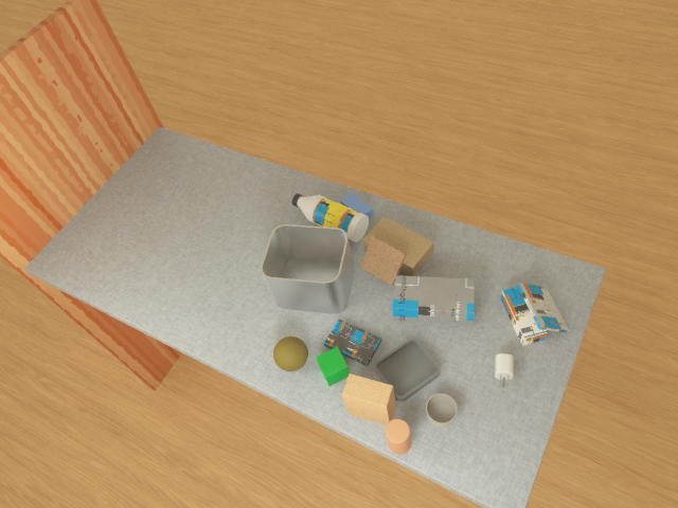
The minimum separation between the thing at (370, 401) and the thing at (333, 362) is 38 millimetres.
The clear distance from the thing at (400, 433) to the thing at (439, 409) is 44 millimetres.
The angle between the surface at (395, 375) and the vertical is 90°.
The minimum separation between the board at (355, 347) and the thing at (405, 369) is 14 millimetres.
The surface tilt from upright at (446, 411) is 89°.
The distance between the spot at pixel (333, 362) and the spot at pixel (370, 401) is 133 millimetres.
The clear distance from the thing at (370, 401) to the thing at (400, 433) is 12 millimetres.
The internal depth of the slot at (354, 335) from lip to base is 5 millimetres.
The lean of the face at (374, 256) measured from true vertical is 44°.
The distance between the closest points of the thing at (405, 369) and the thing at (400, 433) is 53 millimetres.
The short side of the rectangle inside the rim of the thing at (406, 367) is 77 millimetres.
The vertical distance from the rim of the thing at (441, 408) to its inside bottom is 26 millimetres.
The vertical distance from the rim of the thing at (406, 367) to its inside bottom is 12 millimetres.
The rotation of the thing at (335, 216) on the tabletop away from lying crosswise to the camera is 34°.
